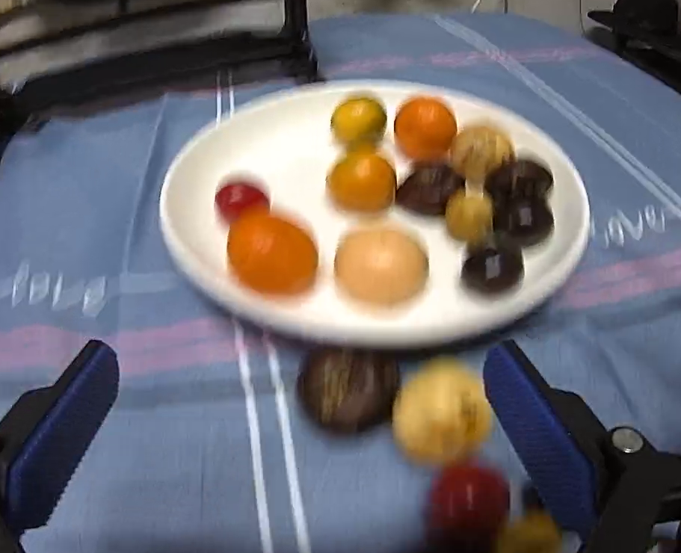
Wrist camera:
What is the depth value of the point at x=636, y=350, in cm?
20.0 cm from the camera.

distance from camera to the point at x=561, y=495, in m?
0.074 m or so.

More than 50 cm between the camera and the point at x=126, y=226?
No

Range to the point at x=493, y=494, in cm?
The camera is 13.8 cm from the point at x=493, y=494.

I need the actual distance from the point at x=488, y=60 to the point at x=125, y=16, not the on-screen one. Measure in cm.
Approximately 38.6 cm.

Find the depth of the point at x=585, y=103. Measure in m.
The camera is 0.379 m from the point at x=585, y=103.

